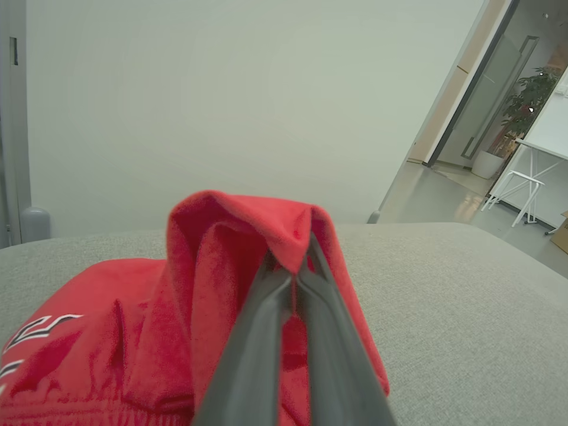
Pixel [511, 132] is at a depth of 404.5 cm.
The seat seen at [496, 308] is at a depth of 41.5 cm.
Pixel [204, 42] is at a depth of 48.4 cm.
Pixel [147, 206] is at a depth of 58.7 cm.
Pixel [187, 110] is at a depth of 52.9 cm.
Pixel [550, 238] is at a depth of 243.6 cm.
